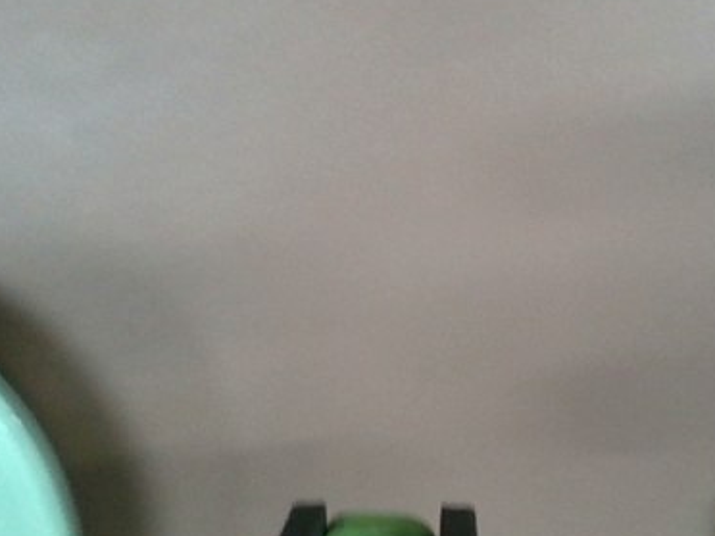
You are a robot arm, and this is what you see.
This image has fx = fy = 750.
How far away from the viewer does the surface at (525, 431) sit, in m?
about 0.237 m
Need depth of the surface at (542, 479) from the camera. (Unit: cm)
about 24.0 cm
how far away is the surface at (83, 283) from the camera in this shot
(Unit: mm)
about 246 mm
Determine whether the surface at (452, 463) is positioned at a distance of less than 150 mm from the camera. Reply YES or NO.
NO
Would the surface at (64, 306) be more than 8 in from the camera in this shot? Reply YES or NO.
YES
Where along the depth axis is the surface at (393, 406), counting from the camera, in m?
about 0.241 m
